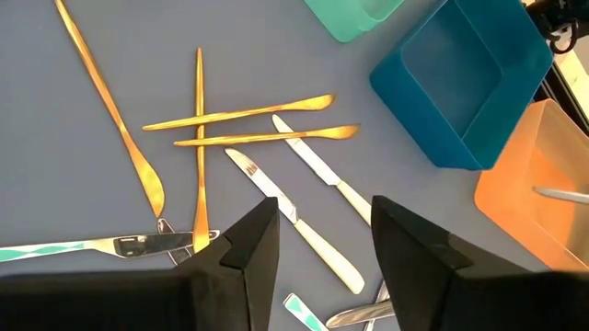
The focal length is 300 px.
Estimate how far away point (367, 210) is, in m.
0.355
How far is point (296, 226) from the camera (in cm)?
32.2
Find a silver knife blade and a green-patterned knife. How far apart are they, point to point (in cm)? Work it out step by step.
Silver knife blade: pixel (246, 165), depth ≈ 31.1 cm
Green-patterned knife: pixel (293, 303), depth ≈ 31.0 cm
Offset in the image plane ≈ 15.2 cm
Depth offset = 31.1 − 31.0 = 0.1 cm
Distance = √(offset in the image plane² + depth offset²) = √(15.2² + 0.1²) = 15.2 cm
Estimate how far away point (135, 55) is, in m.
0.283
